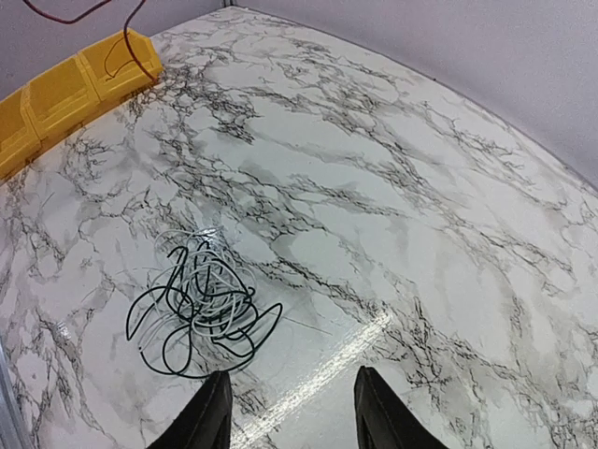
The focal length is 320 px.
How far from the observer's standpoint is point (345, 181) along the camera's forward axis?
34.0 centimetres

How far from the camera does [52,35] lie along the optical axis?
1.743 feet

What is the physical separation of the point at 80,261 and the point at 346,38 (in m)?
0.611

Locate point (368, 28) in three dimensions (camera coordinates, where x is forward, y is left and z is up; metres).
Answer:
(0.524, -0.146, 0.366)

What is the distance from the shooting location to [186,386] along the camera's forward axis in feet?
0.735

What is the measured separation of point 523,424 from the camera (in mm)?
182

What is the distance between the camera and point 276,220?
31.4cm

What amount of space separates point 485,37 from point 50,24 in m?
0.889

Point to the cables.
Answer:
[201,310]

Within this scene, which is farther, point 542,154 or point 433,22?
point 433,22

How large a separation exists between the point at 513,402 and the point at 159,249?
0.354 metres

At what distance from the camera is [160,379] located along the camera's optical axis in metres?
0.227

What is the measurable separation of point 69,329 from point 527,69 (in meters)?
0.650

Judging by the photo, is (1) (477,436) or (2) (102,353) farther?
(2) (102,353)

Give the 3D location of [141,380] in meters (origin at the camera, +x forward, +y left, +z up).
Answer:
(0.226, 0.124, -0.131)

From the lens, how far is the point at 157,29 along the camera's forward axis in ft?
2.362

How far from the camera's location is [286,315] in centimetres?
25.8

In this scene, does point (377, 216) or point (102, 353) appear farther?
point (377, 216)
